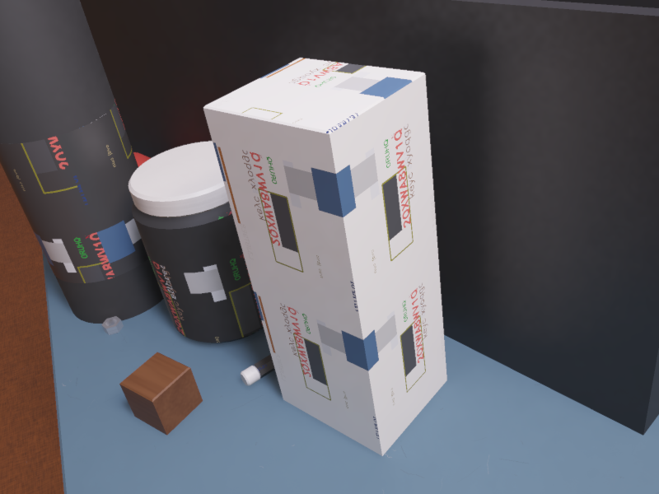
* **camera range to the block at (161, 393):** 38.5 cm
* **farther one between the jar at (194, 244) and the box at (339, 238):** The jar
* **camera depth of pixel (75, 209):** 44.7 cm
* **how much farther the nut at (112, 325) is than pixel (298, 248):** 18.1 cm
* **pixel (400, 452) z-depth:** 36.1 cm
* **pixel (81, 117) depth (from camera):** 42.5 cm
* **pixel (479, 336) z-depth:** 40.8 cm
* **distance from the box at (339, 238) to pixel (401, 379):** 11.0 cm
